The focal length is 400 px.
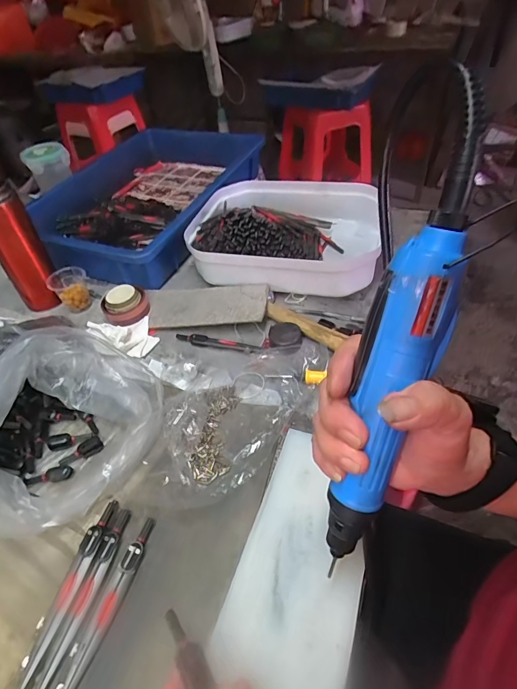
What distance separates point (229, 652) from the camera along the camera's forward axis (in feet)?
0.896

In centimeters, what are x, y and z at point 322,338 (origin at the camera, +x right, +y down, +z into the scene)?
(7.6, -0.7, 47.8)

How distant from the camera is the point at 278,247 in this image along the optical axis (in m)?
0.599

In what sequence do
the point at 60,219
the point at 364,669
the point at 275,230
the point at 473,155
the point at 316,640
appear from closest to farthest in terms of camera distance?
the point at 473,155
the point at 316,640
the point at 364,669
the point at 275,230
the point at 60,219

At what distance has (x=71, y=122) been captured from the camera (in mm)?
2042

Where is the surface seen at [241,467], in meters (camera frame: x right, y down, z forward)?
(-0.017, 0.117, 0.380)

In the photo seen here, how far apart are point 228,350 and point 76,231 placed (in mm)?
415

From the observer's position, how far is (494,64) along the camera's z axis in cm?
136.2

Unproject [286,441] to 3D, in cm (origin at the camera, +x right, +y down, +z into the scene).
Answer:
(2.7, 9.6, 39.6)

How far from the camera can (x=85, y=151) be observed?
2.160 m

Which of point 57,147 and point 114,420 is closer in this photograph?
point 114,420

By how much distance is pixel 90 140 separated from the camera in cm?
204.8

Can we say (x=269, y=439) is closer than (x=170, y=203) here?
Yes

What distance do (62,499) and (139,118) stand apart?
2238 millimetres

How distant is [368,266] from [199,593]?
0.381m

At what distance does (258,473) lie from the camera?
373 mm

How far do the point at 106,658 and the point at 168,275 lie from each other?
479 mm

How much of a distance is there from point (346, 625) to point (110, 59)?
9.032ft

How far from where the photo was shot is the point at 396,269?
0.655 ft

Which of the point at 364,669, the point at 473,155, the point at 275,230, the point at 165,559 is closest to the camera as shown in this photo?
the point at 473,155

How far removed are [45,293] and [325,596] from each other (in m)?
0.525

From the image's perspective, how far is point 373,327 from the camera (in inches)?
8.45

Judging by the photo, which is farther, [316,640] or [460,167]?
[316,640]
